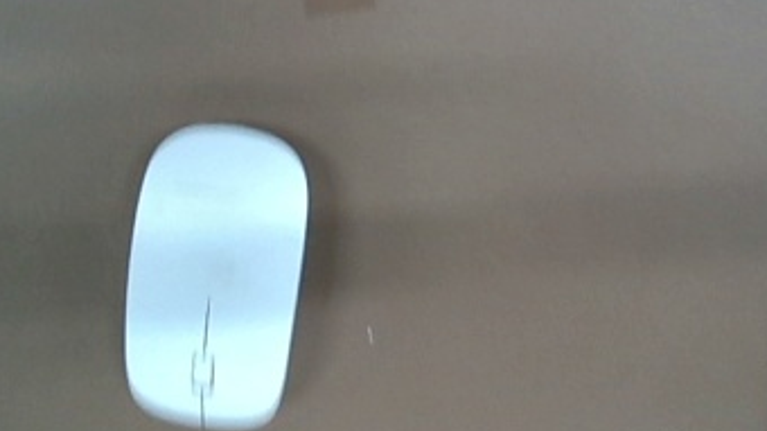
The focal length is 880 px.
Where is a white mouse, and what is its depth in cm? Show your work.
Position in the image: (222, 215)
Endpoints: (195, 424), (233, 124)
Size in pixels = √((233 - 195)² + (424 - 124)²) = 302 px
True size ≈ 11.2 cm
Depth = focal length · true size / size in pixels = 880 · 11.2 / 302 = 32.6 cm
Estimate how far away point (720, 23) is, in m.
0.304
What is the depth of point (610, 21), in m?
0.303
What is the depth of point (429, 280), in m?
0.324
